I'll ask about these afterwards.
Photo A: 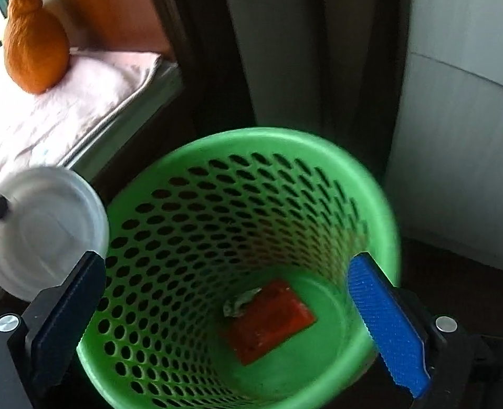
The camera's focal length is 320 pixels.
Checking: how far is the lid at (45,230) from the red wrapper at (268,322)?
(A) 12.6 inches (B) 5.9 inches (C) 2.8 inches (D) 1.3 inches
A
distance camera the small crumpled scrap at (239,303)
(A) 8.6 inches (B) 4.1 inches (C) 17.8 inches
C
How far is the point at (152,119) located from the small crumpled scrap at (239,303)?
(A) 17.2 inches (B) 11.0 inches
B
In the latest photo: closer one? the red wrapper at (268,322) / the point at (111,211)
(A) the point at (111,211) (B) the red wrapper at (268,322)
A
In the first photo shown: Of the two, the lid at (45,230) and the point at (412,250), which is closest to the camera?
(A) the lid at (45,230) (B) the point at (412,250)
A
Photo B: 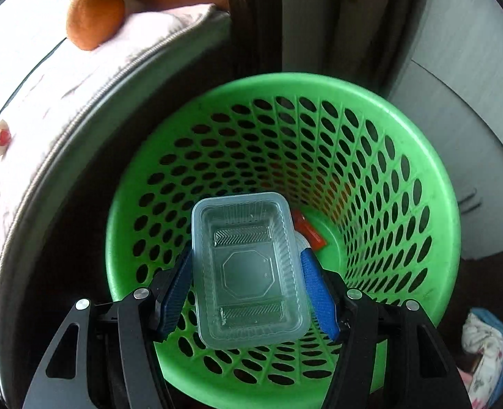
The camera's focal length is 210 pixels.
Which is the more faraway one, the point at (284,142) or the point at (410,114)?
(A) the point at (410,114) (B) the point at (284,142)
A
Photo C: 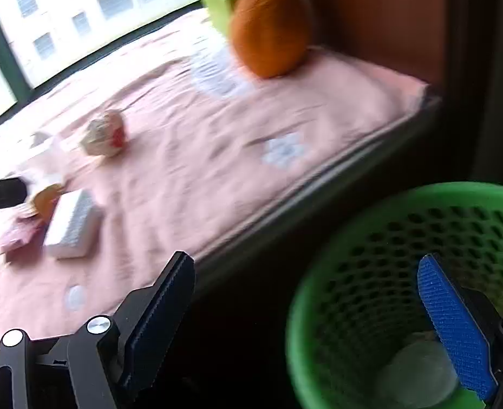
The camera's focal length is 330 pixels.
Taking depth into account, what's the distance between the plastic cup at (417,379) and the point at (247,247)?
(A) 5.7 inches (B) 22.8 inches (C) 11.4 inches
C
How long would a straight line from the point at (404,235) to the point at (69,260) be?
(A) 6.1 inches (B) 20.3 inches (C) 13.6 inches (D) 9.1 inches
C
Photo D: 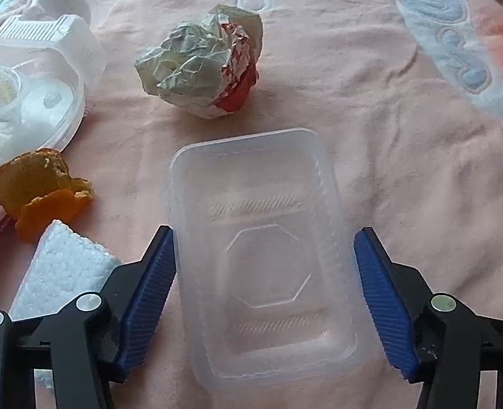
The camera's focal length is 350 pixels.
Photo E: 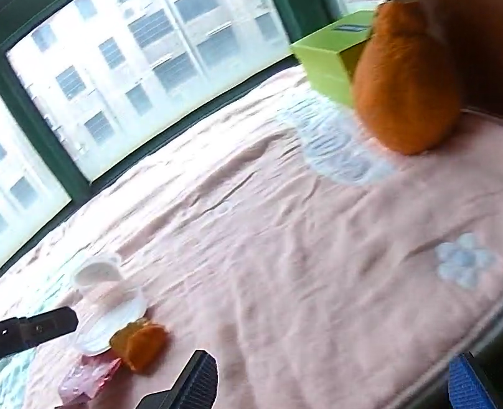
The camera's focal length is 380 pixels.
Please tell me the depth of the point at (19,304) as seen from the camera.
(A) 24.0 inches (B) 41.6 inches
A
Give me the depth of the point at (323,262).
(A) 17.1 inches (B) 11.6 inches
B
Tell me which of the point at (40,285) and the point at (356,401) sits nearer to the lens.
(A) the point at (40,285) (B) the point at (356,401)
B
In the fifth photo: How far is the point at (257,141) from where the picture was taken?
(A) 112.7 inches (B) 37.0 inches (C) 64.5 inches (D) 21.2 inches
D
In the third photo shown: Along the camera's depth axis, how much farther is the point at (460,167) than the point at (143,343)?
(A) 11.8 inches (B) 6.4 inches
A
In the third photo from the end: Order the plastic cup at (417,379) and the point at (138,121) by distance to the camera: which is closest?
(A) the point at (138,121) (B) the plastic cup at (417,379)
B
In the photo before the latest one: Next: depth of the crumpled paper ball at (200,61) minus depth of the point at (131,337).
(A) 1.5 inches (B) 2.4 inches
B
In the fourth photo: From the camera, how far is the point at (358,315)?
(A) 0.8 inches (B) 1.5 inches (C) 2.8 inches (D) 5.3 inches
D
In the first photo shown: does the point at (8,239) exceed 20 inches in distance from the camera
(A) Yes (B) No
B
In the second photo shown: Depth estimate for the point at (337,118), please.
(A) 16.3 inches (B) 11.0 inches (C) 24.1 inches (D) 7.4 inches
D
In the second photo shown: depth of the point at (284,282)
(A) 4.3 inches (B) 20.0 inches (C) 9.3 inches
A
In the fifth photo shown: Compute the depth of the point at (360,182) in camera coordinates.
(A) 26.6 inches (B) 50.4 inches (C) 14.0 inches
C
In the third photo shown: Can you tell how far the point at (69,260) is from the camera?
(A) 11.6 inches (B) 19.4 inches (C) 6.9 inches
A
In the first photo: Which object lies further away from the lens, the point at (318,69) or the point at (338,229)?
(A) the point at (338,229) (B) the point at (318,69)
B
